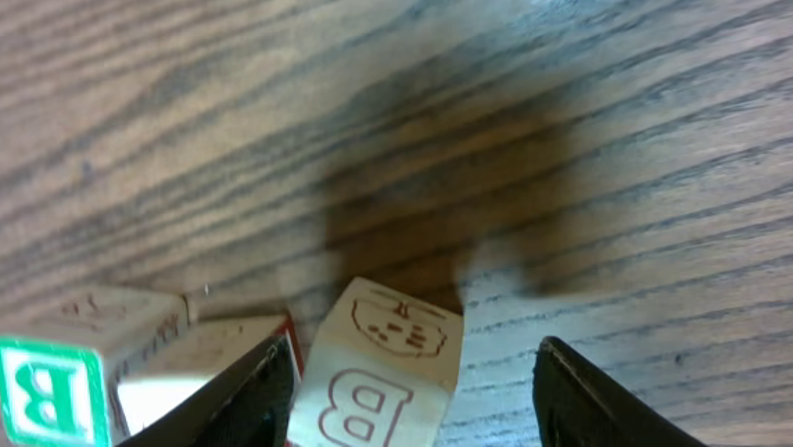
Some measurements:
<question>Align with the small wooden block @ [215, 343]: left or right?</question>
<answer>Left</answer>
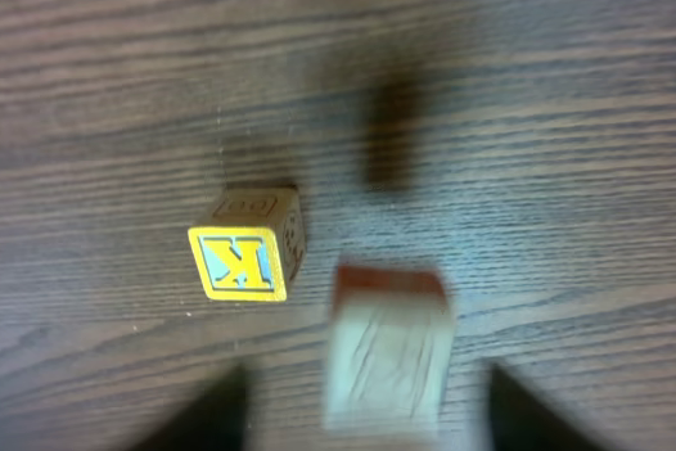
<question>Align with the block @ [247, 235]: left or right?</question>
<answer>Left</answer>
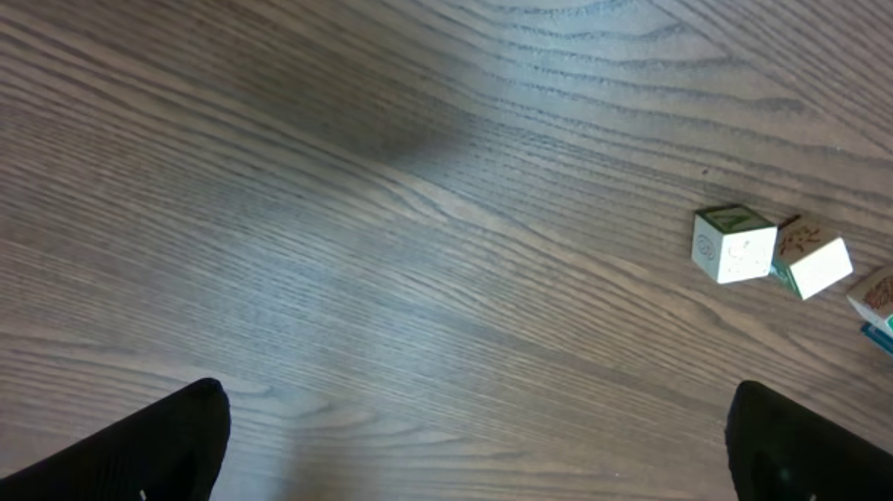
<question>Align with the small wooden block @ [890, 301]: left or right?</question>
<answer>Right</answer>
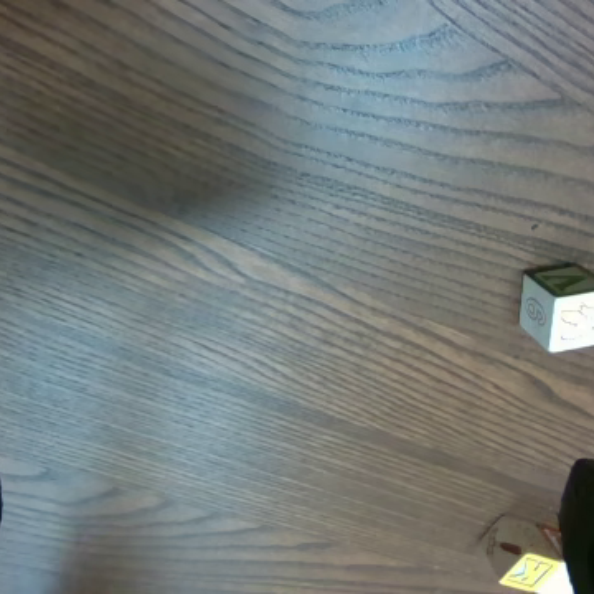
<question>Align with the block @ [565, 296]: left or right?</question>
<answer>Right</answer>
